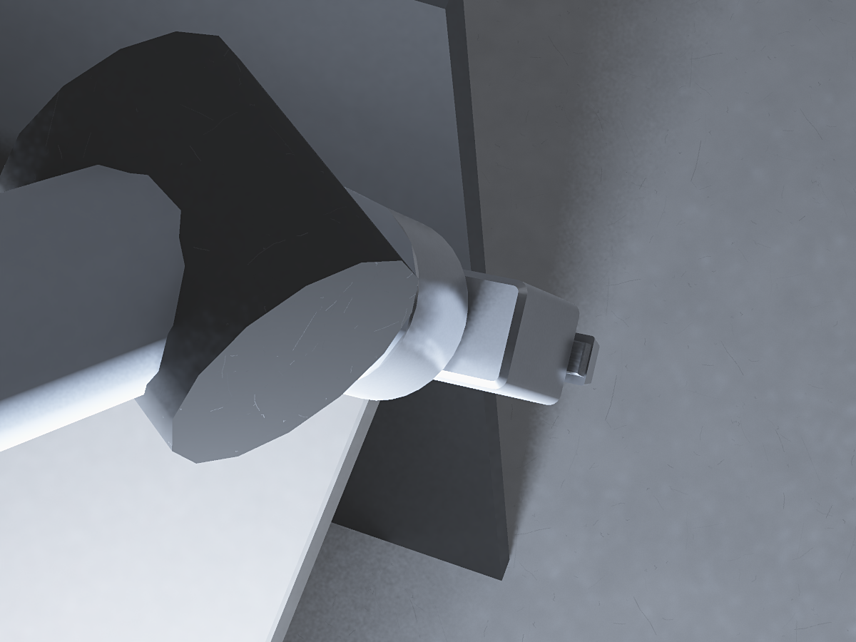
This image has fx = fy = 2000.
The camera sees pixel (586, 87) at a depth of 1896 mm.
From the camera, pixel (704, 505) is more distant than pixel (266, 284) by 1217 mm.
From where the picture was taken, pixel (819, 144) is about 1858 mm away.
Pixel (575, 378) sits 689 mm from the camera.
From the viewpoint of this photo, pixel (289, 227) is 520 mm away.
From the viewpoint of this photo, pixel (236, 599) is 976 mm away.
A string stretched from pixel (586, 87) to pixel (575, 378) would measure 1235 mm.
